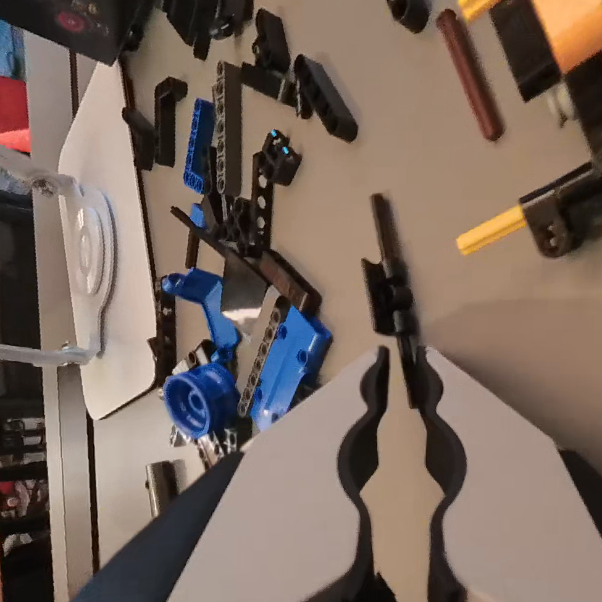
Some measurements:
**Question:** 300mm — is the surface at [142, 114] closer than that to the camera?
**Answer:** No.

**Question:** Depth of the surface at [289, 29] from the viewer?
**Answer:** About 225mm.

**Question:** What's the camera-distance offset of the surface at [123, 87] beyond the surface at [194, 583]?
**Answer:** About 304mm.

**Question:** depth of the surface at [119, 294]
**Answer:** About 377mm.

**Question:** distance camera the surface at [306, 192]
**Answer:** About 209mm.

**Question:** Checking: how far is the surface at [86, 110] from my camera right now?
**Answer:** About 435mm.

